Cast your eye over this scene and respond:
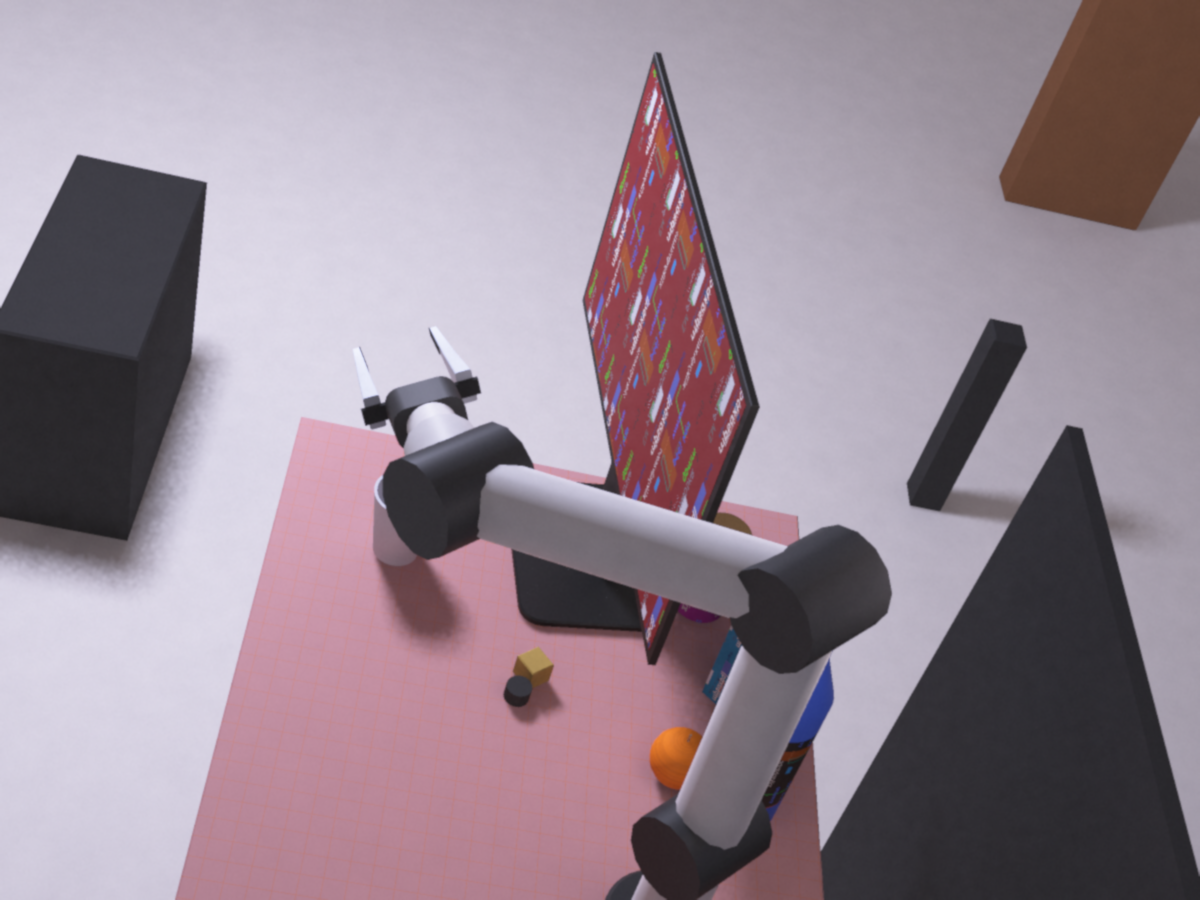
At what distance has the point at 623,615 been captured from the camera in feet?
5.997

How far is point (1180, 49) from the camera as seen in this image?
4144 millimetres

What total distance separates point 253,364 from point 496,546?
5.181 ft

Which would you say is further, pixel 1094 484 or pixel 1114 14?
pixel 1114 14

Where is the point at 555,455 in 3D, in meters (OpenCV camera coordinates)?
(-0.089, 0.011, 3.331)

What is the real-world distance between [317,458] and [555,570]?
305mm

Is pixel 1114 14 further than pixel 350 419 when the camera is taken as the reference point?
Yes

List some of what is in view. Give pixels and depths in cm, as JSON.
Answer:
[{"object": "cube", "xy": [534, 666], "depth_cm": 172.3}]

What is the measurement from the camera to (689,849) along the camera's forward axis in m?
1.384

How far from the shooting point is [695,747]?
5.442 feet

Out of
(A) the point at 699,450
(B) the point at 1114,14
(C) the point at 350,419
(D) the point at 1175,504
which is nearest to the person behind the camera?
(A) the point at 699,450

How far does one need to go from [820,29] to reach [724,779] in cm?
394.3

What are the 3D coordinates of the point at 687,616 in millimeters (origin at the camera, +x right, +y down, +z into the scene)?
(97, 185, 1851)

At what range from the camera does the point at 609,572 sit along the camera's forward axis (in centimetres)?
125.8

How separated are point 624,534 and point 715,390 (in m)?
0.264

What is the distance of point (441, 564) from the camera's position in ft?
6.014

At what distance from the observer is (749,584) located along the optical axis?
121.5 cm

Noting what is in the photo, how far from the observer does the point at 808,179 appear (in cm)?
431.4
